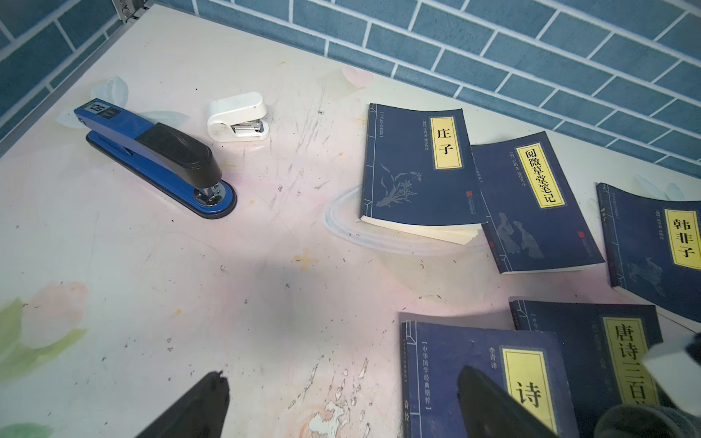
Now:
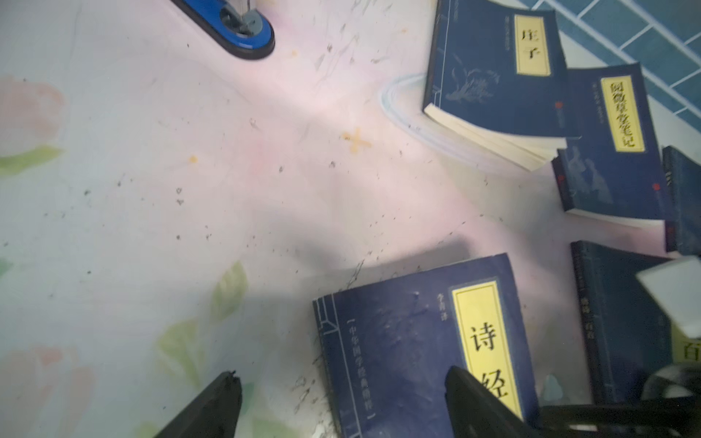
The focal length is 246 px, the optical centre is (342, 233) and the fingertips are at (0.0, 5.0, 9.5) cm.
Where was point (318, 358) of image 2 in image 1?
out of view
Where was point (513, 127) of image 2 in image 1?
[435, 219]
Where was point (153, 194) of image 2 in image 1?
[150, 348]
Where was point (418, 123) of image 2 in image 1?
[358, 229]
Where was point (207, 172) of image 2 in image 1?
[189, 319]
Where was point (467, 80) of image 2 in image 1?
[395, 185]
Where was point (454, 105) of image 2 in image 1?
[384, 210]
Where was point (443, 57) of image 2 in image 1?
[372, 171]
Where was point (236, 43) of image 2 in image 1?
[207, 212]
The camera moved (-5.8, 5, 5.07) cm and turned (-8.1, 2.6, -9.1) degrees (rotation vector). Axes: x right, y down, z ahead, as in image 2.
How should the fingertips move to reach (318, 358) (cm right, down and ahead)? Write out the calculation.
Same point in image 1: out of view, so can't triangulate
Depth ≈ 13.8 cm
Right of the camera ≈ -1.3 cm
Down from the camera ≈ 6.5 cm
Offset = (right, down, depth) - fingertips = (-1.3, 6.5, 13.8) - (0.0, 5.0, 9.5) = (-1.3, 1.5, 4.3) cm
Between the fingers? no
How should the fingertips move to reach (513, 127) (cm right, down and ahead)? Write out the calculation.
Same point in image 1: (435, 219)
Lens distortion: small
With the camera's turn undone = (435, 219) rotated by (8.1, -2.6, 9.1) degrees = (427, 198)
Disparity in x = 427 - 513 = -86 px
Pixels from centre = 427 - 342 = 85 px
Depth = (focal length × move right - pixels from centre × move ahead) / disparity = (246 × (-5.8) - 85 × 5.07) / (-86) = (-1426.8 - 430.95) / (-86) = -1857.75 / (-86) = 21.6 cm
Right of the camera ≈ 15.1 cm
Down from the camera ≈ -8.8 cm
Offset = (right, down, depth) - fingertips = (15.1, -8.8, 21.6) - (0.0, 5.0, 9.5) = (15.1, -13.8, 12.1) cm
Between the fingers? no
